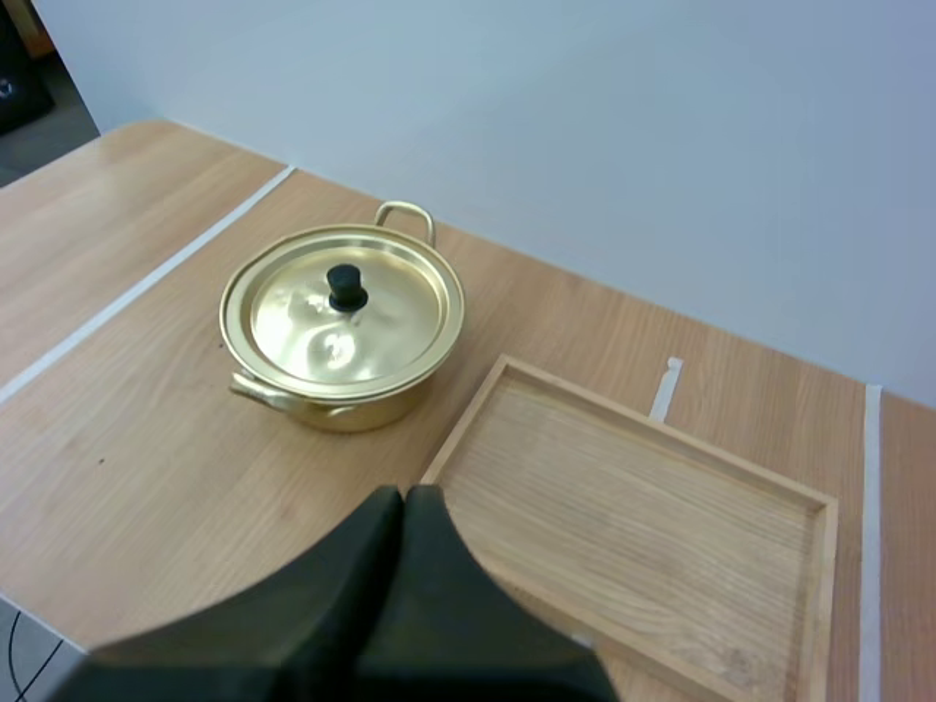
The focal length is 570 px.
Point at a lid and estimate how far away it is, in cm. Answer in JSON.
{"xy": [309, 323], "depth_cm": 38.6}
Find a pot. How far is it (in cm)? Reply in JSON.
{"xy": [354, 414], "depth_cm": 38.4}
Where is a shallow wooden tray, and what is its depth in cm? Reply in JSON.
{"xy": [644, 528], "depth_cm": 37.9}
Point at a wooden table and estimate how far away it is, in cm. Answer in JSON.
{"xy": [133, 440], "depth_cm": 39.9}
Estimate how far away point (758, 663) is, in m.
0.330
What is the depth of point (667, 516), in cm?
38.5
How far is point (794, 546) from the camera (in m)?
0.378
